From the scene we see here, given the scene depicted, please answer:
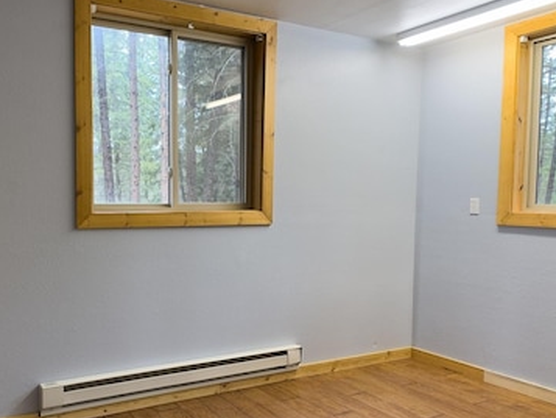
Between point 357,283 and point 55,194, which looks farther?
point 357,283

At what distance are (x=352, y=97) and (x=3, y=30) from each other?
2307mm

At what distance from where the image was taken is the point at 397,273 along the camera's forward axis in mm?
4106

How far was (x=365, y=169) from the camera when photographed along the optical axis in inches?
153

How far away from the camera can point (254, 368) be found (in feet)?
10.7

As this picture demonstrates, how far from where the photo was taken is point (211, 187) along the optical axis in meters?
3.28

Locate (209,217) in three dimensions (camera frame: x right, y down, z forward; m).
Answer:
(-0.42, 0.05, 3.11)

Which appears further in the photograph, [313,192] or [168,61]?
[313,192]

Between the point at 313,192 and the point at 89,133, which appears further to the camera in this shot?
the point at 313,192

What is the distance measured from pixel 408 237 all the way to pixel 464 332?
0.78 meters

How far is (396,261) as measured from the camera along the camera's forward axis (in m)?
4.10

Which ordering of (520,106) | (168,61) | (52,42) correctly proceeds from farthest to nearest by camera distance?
(520,106) → (168,61) → (52,42)

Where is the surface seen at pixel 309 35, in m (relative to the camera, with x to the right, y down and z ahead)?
(0.18, -1.14, 3.54)

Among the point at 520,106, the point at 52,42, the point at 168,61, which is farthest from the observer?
the point at 520,106

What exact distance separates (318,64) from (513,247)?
1.73 meters

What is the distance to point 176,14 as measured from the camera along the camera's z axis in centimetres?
294

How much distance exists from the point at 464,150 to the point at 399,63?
2.59ft

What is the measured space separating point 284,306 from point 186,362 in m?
0.79

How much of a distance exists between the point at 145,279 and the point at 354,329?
5.55 ft

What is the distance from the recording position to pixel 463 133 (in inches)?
154

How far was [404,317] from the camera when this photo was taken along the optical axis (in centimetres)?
416

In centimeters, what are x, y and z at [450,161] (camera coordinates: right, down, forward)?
(121, -33, 398)

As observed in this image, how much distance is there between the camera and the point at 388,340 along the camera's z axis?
160 inches
